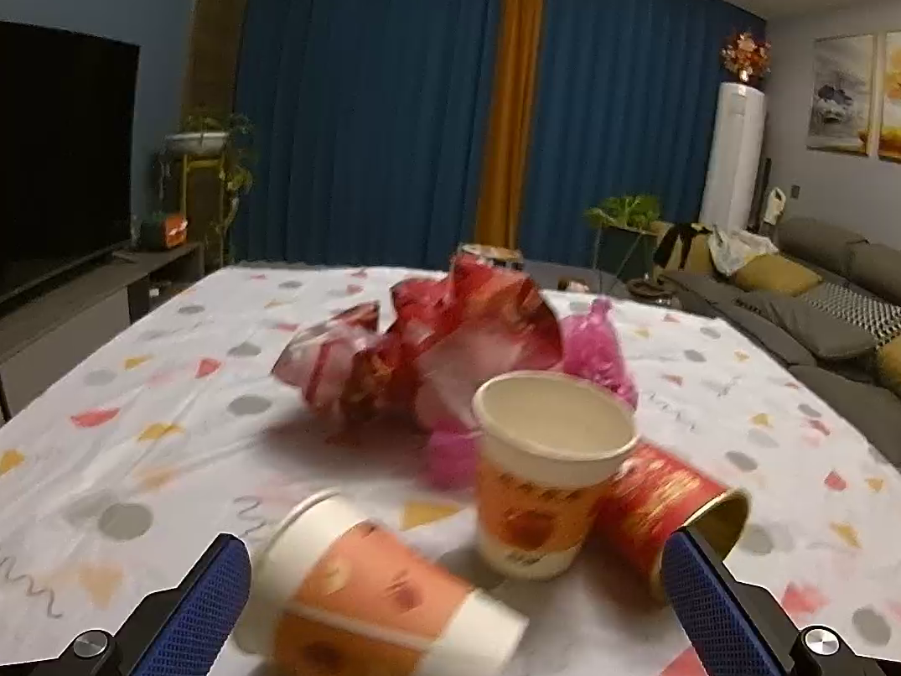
For the white paper cup at pixel column 530, row 522, the width is 0.06 meters.
The maximum extent of the white paper cup at pixel column 530, row 522 is roughly 0.10 meters.
In the real scene, the white paper cup at pixel column 530, row 522 and the pink plastic bag at pixel column 595, row 360 are separated by 0.19 meters, point to point.
